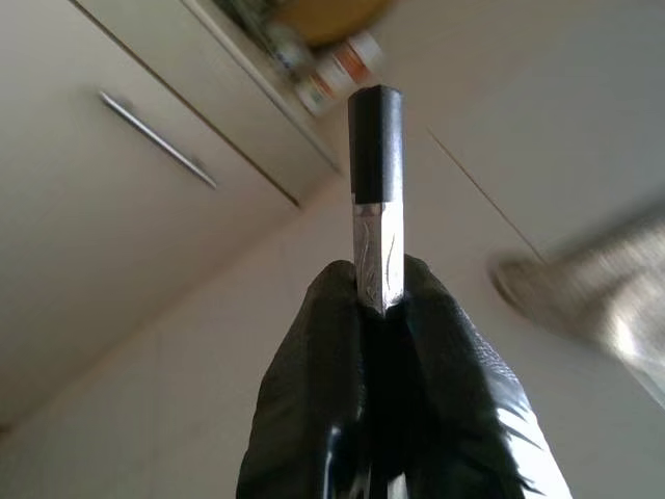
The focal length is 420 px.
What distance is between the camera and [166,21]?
41.1 centimetres

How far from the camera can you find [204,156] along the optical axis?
51.5cm

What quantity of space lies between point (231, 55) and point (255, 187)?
0.172 meters

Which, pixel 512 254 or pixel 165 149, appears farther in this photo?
pixel 165 149

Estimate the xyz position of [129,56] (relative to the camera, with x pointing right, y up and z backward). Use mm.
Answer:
(-208, 189, -426)

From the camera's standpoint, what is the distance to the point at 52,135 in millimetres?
462

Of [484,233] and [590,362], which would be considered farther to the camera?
[484,233]

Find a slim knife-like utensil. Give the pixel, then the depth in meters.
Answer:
[376,199], 0.072 meters

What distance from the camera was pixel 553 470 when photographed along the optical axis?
2.18 inches

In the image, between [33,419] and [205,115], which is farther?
[33,419]

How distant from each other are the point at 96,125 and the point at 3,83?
8.5 centimetres

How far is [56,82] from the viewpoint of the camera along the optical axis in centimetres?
42.8

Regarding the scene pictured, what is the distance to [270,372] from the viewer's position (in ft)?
0.211

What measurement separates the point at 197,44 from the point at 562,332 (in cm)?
42.8

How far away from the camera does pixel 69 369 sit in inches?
32.82

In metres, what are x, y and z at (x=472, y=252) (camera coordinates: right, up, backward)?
(0.137, -0.009, -0.413)

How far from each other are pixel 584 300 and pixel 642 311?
0.050m

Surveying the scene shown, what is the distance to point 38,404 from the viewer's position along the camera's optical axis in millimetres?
859
